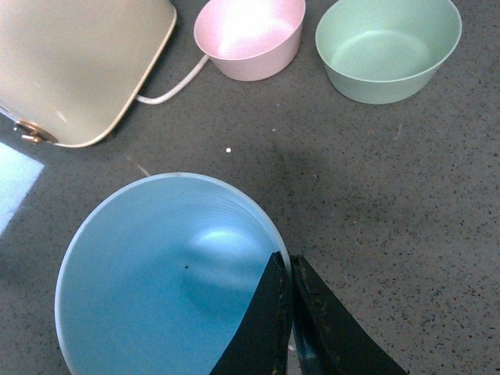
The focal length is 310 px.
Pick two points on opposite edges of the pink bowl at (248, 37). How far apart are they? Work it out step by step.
Actual span ≈ 10.5 cm
Opposite edges: (196, 40), (299, 40)
Span in pixels = 299 - 196 = 103 px
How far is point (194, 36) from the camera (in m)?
0.31
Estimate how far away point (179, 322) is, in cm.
14.6
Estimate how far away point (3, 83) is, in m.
0.26
